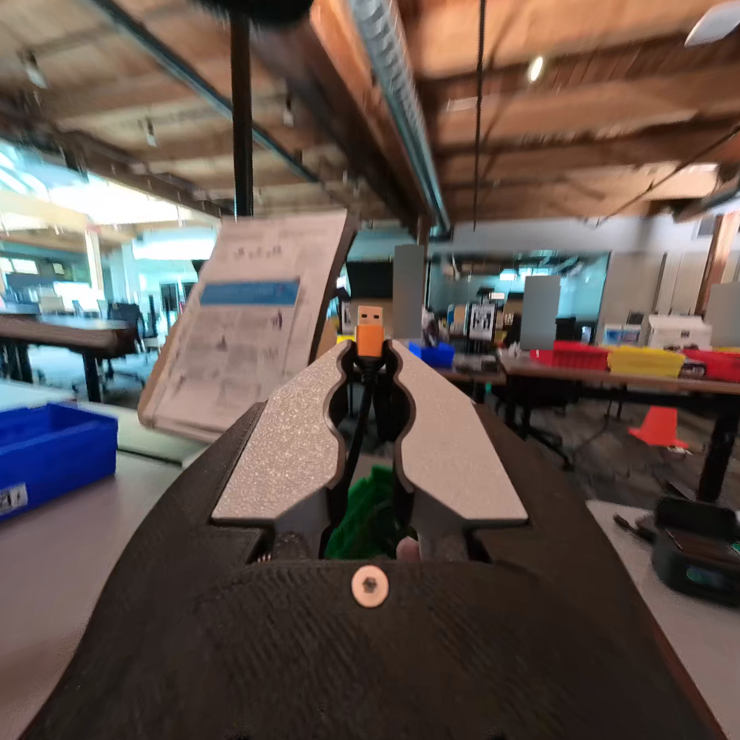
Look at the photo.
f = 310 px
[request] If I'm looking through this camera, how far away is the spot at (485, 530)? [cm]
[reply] approximately 6.2 centimeters
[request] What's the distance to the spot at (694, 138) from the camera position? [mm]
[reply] approximately 3967 millimeters
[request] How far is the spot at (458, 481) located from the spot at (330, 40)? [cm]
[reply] approximately 316.7 centimeters
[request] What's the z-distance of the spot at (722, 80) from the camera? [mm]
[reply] approximately 2972 millimeters
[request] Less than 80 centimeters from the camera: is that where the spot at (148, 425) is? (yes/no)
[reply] yes
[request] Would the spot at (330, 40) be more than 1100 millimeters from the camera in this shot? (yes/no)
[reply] yes
